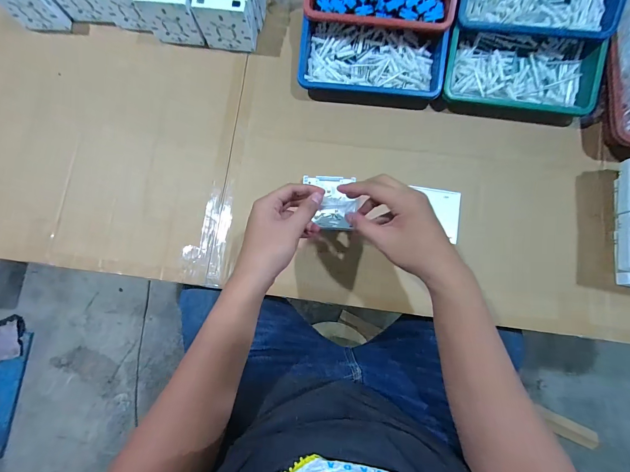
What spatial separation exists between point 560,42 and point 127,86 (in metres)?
0.742

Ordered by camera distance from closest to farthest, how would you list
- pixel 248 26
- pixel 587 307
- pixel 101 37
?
1. pixel 587 307
2. pixel 248 26
3. pixel 101 37

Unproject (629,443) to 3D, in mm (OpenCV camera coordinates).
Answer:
(1123, 741, 1098)

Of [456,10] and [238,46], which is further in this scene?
[238,46]

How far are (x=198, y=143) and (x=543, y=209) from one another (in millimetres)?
583

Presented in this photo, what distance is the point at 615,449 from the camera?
1115mm

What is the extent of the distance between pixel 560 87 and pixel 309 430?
0.627 m

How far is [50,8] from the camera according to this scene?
0.529 meters

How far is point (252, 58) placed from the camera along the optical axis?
1.824 feet

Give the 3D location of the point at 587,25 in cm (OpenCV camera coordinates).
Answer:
(41.5, -32.3, 47.0)

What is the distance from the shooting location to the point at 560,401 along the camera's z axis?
1.185 m

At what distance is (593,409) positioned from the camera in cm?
113.6

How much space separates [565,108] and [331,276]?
1.505 ft

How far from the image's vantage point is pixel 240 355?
343 millimetres

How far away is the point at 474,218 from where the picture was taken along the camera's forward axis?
0.521m

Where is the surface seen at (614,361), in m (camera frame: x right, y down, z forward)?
(1.015, 0.426, 1.043)

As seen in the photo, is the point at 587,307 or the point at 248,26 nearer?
the point at 587,307

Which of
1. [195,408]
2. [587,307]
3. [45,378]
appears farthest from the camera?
[45,378]

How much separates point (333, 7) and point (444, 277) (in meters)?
0.460

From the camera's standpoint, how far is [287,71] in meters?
0.549

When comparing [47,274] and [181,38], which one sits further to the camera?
[47,274]

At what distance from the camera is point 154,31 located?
54.3cm

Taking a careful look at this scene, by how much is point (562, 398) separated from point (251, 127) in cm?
148.6
